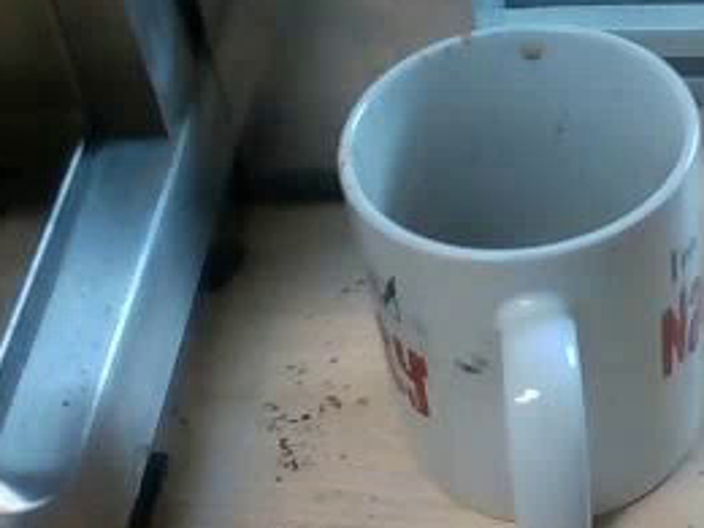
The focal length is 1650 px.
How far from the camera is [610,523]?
0.410 metres

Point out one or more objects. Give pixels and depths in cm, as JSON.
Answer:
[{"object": "steel espresso machine", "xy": [44, 404], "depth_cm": 39.9}, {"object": "white mug", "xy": [526, 272], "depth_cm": 35.3}]

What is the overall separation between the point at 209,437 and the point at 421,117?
11.0 centimetres

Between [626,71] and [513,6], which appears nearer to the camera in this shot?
[626,71]

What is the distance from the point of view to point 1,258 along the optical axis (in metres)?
0.433

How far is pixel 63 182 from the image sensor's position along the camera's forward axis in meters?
0.451

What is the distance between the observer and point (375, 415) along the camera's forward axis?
17.76 inches

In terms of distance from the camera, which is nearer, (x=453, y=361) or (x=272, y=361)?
(x=453, y=361)

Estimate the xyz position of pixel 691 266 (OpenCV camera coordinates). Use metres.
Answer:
(0.079, 0.000, 0.383)

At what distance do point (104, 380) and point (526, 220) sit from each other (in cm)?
11.7

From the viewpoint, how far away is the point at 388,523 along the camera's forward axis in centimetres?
42.4

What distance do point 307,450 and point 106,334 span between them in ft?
0.213

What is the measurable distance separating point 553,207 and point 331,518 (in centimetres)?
10.0

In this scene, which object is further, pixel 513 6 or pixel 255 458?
pixel 513 6

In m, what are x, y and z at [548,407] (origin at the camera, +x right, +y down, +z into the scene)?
(0.040, 0.030, 0.339)

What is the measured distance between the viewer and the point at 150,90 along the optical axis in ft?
1.495

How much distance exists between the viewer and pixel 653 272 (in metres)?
0.366

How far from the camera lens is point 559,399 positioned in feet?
1.113
